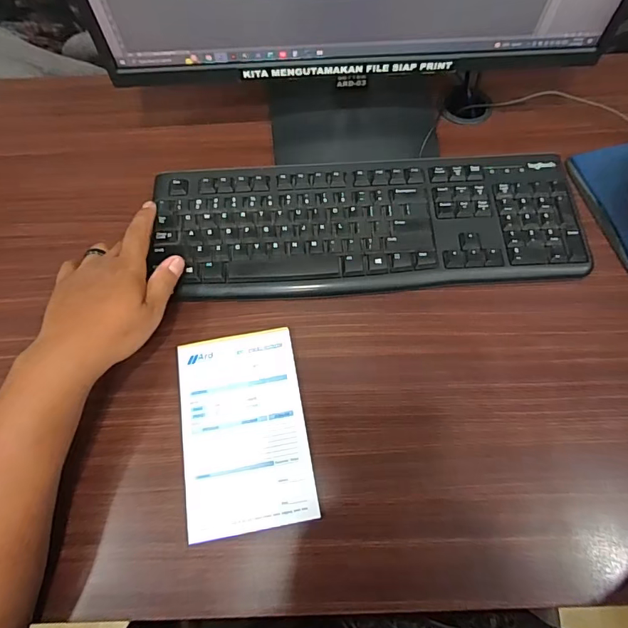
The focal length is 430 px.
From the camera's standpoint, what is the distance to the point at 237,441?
37.2 centimetres

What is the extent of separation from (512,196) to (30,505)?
0.50 m

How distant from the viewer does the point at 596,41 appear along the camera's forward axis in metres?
0.43

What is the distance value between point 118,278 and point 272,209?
16.7 cm

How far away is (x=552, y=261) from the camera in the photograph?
0.42 m

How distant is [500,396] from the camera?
389mm

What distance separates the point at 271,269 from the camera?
42.8 centimetres

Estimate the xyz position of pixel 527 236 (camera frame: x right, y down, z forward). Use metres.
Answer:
(0.214, -0.078, 0.433)

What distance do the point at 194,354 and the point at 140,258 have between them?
99 mm

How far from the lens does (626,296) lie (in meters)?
0.43

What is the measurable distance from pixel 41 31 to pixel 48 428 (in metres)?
0.51

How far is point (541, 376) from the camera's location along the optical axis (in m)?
0.40

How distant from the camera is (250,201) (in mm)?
454

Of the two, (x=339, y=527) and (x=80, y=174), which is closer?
(x=339, y=527)

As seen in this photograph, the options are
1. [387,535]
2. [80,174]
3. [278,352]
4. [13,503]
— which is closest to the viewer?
[13,503]

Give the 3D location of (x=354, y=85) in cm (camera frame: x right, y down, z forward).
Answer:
(4.7, -26.7, 50.5)

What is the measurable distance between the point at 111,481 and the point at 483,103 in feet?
1.88

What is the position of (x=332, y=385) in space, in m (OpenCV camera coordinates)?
(0.017, 0.065, 0.396)

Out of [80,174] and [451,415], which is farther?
[80,174]

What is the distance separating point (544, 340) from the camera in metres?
0.41

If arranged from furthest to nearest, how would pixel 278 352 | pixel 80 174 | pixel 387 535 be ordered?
pixel 80 174
pixel 278 352
pixel 387 535

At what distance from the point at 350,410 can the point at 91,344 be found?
0.723ft
